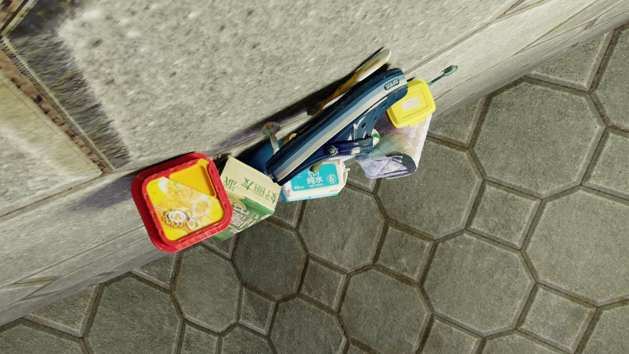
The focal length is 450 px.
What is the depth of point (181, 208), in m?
0.586
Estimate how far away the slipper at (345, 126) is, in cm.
65.9
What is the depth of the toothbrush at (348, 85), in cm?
63.0
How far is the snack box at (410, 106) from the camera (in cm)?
90.3
